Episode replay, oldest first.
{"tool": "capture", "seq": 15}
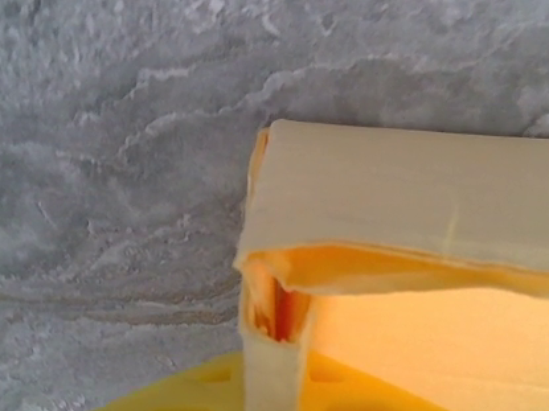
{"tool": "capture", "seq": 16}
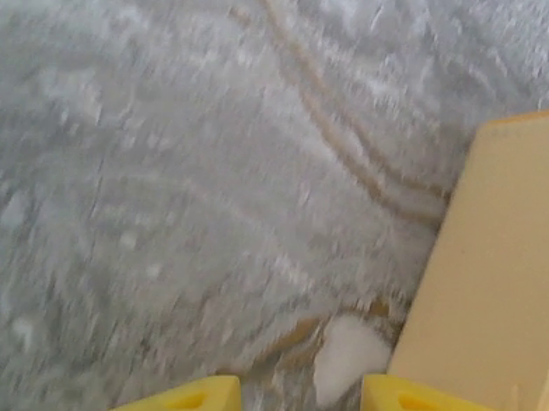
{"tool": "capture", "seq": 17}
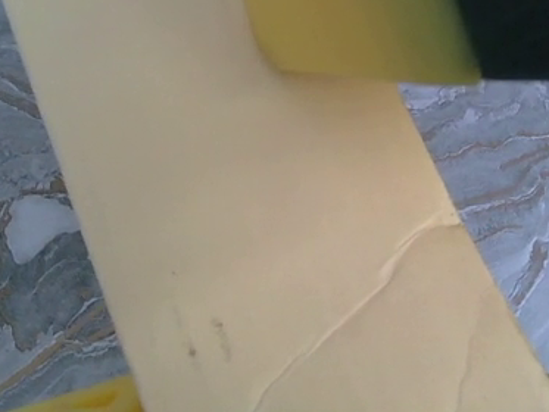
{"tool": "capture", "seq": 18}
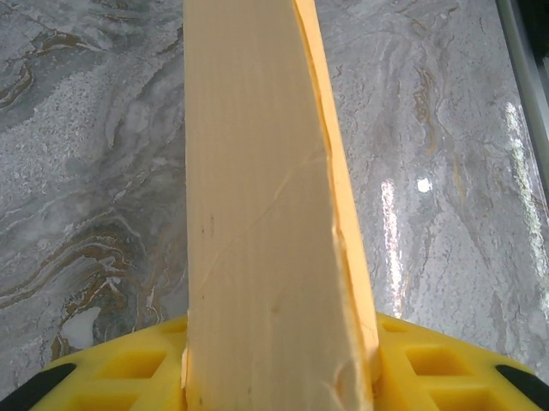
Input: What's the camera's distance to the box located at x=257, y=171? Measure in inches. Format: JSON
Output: {"result_in": 2.8}
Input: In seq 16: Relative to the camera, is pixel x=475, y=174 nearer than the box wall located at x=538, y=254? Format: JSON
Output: {"result": false}
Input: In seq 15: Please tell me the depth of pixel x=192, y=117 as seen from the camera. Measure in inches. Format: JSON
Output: {"result_in": 3.3}
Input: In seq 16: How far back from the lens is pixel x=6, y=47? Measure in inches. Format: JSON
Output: {"result_in": 3.3}
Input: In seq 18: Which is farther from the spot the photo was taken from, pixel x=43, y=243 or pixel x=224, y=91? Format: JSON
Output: {"result": "pixel x=43, y=243"}
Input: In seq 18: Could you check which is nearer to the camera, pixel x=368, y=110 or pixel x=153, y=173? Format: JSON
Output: {"result": "pixel x=153, y=173"}
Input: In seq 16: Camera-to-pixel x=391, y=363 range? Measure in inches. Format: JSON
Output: {"result_in": 4.8}
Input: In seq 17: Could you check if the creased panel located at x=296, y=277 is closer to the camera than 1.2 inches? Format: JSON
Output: {"result": false}
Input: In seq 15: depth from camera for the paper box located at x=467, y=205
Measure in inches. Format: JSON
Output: {"result_in": 2.3}
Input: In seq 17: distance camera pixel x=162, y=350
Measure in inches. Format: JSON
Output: {"result_in": 2.5}
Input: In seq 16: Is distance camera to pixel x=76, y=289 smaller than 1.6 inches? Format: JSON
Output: {"result": false}
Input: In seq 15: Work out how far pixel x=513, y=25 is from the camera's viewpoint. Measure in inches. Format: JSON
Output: {"result_in": 2.7}
